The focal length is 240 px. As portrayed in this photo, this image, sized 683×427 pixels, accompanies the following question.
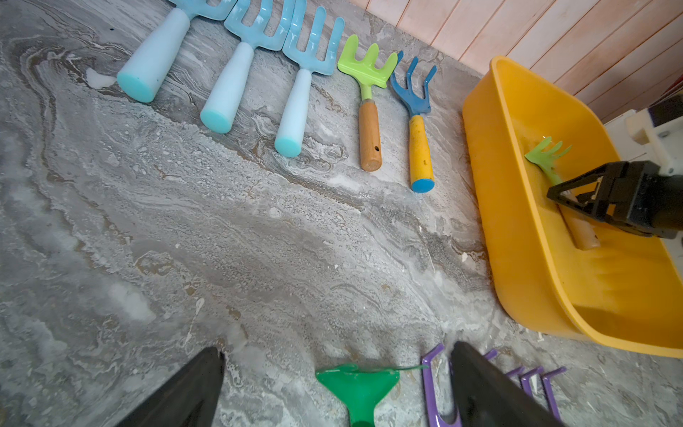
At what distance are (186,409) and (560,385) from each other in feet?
1.15

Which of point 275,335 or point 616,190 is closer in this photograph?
point 275,335

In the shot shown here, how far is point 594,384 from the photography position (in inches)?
10.56

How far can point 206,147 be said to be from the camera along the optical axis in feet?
0.70

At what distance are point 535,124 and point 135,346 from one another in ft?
1.91

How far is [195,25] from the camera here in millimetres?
259

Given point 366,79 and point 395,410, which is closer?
point 395,410

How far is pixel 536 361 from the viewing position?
251mm

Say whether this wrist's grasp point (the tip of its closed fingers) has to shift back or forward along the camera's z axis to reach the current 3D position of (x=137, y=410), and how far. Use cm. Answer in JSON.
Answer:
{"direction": "back", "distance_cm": 3.3}

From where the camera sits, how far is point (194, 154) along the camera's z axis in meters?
0.21

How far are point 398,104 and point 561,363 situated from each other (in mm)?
345

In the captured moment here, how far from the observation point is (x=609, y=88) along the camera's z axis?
0.52 m

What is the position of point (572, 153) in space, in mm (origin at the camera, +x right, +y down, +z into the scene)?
(392, -99, 394)

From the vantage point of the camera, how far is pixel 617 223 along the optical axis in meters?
0.27

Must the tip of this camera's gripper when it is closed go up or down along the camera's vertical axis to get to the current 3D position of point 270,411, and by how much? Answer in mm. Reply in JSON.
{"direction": "down", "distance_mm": 72}

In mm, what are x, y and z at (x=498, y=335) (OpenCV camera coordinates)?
(167, 115, 246)

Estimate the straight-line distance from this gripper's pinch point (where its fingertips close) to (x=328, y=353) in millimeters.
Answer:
103

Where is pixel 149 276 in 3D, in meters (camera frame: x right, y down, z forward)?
(-0.129, 0.038, 0.165)

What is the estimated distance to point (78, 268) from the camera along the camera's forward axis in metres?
0.15

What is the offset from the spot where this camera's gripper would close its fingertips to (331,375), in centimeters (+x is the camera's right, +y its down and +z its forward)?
(-0.4, 5.9, 8.1)

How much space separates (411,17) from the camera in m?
0.43

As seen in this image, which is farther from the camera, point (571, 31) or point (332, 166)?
point (571, 31)

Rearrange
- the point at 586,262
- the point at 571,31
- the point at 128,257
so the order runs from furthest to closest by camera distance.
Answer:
1. the point at 571,31
2. the point at 586,262
3. the point at 128,257

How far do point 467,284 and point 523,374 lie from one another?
94 millimetres

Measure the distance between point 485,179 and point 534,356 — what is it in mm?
185

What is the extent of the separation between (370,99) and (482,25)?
33.9 cm

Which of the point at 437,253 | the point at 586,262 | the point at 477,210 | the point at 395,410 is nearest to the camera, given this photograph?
the point at 395,410
